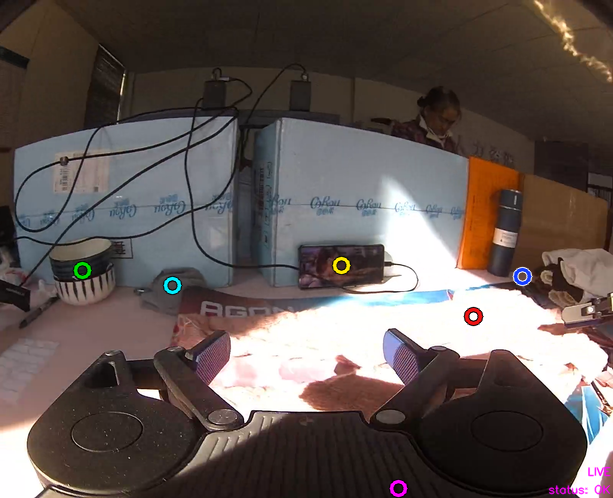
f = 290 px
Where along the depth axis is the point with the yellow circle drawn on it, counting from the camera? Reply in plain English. I'd estimate 485 millimetres.
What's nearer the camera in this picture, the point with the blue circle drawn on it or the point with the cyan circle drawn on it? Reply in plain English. The point with the cyan circle drawn on it is nearer the lens.
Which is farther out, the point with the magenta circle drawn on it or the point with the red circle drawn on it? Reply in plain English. I think the point with the red circle drawn on it.
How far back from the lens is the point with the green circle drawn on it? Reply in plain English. About 310 millimetres.
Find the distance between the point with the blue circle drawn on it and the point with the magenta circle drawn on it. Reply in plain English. approx 817 millimetres
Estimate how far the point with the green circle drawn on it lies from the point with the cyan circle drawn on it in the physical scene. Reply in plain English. Around 141 millimetres.
